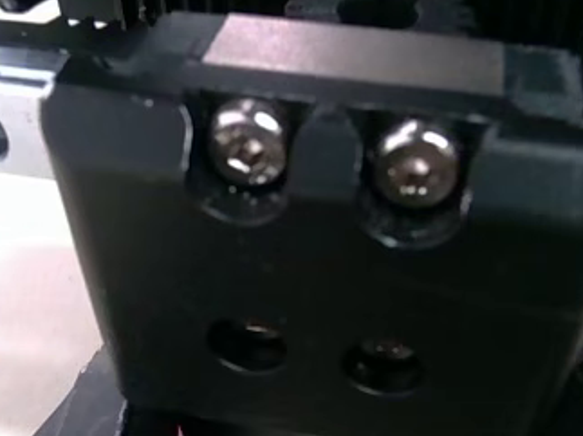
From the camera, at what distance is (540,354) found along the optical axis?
0.052 metres

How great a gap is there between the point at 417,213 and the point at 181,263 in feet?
0.057

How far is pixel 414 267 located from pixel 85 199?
0.078 feet

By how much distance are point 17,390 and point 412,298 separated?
0.074 meters

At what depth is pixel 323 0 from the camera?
61mm

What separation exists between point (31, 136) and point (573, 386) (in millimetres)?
57

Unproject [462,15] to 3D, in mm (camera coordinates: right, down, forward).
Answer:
(14, -16, 59)

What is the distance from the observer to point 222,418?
0.060 m

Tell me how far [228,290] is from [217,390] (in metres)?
0.010

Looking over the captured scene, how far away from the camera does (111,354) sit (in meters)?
0.058

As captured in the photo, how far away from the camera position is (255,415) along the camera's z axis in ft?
0.192

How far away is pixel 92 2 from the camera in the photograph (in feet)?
0.233

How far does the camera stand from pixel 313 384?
0.183ft

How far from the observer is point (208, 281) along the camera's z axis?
5.2cm

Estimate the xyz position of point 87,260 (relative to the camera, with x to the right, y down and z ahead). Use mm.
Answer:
(-15, 3, 54)

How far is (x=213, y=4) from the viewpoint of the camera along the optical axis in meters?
0.071

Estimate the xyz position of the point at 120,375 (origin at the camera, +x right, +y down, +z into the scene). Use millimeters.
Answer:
(-15, 13, 59)
